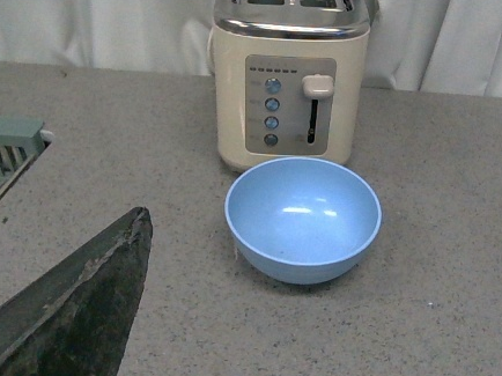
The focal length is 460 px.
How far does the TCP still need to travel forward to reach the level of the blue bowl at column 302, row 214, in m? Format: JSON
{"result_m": 0.287}

